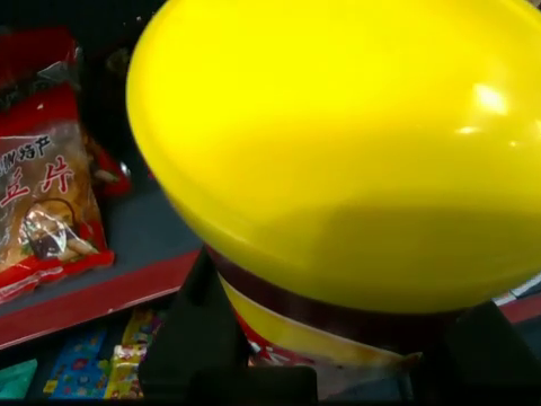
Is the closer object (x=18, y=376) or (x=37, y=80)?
(x=37, y=80)

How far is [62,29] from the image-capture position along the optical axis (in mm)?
549

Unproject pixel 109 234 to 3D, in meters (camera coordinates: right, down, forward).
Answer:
(-0.214, 0.042, 0.500)

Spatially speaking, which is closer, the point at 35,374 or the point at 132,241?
the point at 132,241

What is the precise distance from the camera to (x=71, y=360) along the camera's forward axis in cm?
85.3

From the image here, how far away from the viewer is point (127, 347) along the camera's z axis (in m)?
0.834

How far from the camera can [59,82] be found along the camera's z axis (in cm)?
56.5

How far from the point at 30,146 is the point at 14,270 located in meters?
0.163

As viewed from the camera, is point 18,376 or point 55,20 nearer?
point 55,20

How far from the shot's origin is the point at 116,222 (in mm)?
517

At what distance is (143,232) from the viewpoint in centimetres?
48.0

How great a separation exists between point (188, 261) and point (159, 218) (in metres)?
0.101

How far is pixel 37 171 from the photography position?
48.4 cm

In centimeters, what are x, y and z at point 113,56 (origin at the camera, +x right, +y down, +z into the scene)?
(-23.1, -21.5, 55.6)

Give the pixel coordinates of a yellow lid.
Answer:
(375, 147)

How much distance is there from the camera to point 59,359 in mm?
867

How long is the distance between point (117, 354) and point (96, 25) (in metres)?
0.662

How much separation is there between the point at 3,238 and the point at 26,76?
249mm
